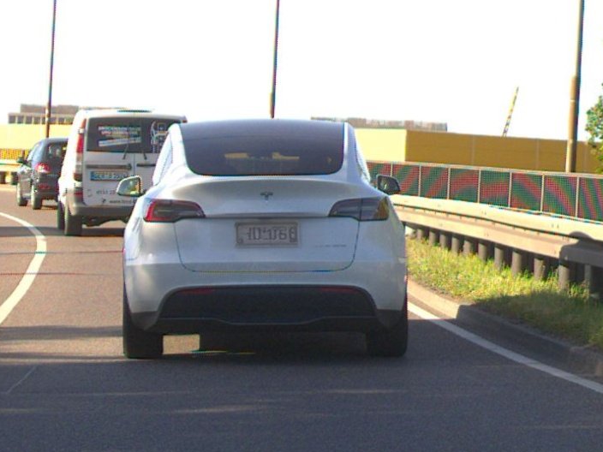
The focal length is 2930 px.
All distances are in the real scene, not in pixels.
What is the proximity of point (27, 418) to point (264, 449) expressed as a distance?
198 cm

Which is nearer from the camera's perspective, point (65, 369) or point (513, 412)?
point (513, 412)

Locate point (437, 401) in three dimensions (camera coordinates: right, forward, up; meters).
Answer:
(0.79, 17.15, -1.02)

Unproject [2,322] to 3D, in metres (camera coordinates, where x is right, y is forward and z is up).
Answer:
(-2.44, 23.99, -0.78)

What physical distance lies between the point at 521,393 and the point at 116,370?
310cm

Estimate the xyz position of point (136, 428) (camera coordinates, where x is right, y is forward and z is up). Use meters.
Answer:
(-0.87, 15.49, -1.06)

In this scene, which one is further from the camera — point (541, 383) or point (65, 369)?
point (65, 369)

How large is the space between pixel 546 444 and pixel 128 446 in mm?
2071

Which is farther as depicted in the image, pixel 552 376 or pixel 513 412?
pixel 552 376

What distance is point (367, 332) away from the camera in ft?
61.5

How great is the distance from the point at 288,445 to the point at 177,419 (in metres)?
1.56

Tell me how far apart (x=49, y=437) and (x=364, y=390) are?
3.03m

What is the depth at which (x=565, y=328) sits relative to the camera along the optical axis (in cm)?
2083

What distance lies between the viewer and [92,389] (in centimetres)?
1792

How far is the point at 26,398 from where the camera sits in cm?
1724

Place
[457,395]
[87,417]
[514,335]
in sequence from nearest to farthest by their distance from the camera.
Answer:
1. [87,417]
2. [457,395]
3. [514,335]

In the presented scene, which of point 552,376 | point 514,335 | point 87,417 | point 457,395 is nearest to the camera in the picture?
point 87,417

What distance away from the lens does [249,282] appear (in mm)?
18609

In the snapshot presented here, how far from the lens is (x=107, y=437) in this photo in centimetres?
1494

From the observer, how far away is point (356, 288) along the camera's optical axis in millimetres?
18643

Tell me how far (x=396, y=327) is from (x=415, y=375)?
1.26 feet

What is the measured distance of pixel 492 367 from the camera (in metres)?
19.4

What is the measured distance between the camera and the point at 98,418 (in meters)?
16.0
